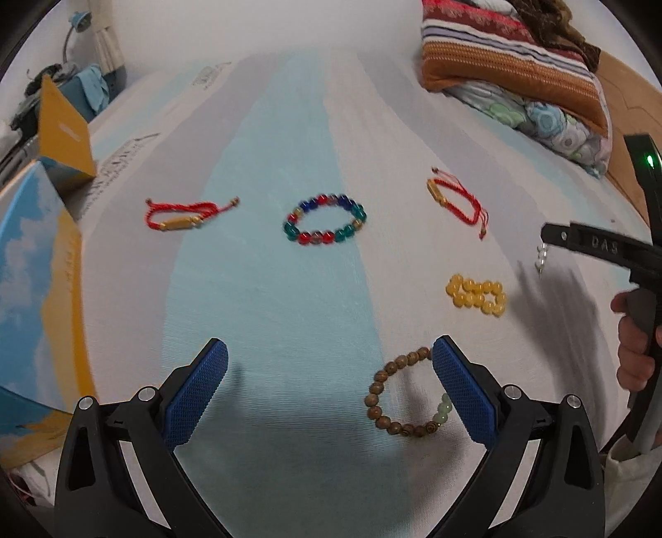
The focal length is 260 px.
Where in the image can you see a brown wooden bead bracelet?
[404, 393]

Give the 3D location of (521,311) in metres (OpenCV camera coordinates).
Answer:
(0.170, 0.035, 0.177)

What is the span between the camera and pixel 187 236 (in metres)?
0.199

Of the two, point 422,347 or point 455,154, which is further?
point 455,154

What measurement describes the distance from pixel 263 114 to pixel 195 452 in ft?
1.584

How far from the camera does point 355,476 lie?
0.366ft

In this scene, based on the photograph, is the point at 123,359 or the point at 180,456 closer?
the point at 180,456

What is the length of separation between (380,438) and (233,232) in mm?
192

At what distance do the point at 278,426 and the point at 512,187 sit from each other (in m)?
0.414

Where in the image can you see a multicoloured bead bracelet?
(324,224)

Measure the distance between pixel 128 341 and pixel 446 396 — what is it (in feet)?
0.755

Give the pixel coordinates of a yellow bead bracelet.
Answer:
[476, 294]

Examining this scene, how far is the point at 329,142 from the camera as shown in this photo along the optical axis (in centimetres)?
31.7

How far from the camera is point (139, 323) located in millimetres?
152

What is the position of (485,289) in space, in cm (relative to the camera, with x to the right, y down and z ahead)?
(12.9, 1.4, 18.3)

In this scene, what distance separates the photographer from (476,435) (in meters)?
0.061

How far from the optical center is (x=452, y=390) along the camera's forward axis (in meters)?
0.087

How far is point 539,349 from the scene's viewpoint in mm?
156

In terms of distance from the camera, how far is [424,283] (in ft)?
0.613

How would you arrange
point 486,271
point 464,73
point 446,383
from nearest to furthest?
point 446,383 → point 486,271 → point 464,73
